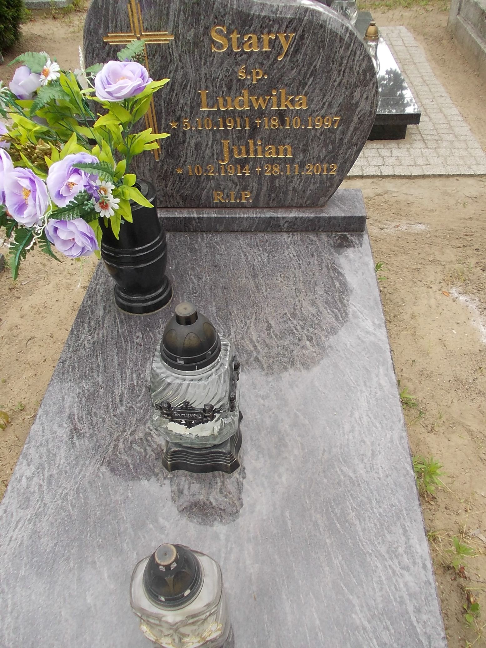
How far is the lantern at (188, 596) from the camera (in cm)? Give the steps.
Edge pixels: (180, 544), (180, 647)
Physical size ≈ 14.9 cm
Apparent size = 647 − 544 = 103 px
Focal length ≈ 520 px
Depth = focal length × physical size / apparent size = 520 × 14.9 / 103 = 75.2 cm
